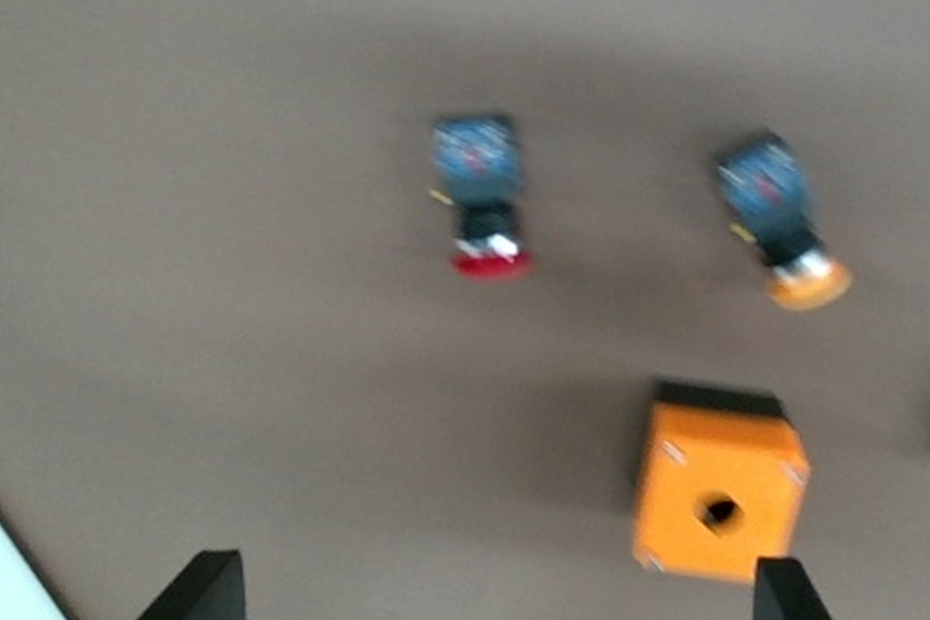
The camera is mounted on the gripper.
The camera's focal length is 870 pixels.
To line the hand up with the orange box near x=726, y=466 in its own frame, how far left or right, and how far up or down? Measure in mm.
93 to the right; 72 down
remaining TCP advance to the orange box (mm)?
259
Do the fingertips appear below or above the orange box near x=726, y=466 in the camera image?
below
